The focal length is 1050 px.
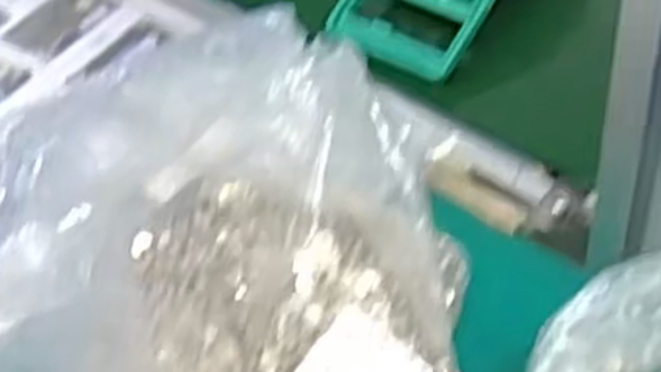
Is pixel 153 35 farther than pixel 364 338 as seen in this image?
Yes

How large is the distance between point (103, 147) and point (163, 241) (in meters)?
0.076

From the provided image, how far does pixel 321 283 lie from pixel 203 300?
4.8 cm

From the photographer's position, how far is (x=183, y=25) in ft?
1.979

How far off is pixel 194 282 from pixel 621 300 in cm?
17.3

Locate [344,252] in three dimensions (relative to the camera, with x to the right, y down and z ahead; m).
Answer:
(0.006, 0.026, 0.414)

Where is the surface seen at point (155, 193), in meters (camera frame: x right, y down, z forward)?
(-0.078, 0.003, 0.471)

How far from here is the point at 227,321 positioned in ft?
1.359

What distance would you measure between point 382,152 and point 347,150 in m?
0.017

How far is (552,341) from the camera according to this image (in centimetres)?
41.2

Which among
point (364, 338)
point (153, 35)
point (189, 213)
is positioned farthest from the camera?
point (153, 35)

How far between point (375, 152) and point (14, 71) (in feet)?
0.982

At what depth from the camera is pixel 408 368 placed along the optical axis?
387 mm

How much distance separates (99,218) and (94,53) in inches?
6.41

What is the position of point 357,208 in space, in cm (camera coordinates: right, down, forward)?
(1.0, 0.9, 40.7)

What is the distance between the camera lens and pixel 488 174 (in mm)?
518

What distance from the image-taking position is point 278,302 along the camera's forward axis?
413mm

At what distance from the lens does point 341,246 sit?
16.43 inches

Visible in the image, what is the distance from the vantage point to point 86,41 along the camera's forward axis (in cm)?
61.2

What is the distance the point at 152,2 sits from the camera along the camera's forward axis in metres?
0.624

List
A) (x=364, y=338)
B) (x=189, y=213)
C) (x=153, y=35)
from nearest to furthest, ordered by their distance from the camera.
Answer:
(x=364, y=338), (x=189, y=213), (x=153, y=35)

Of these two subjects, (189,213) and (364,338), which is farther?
(189,213)
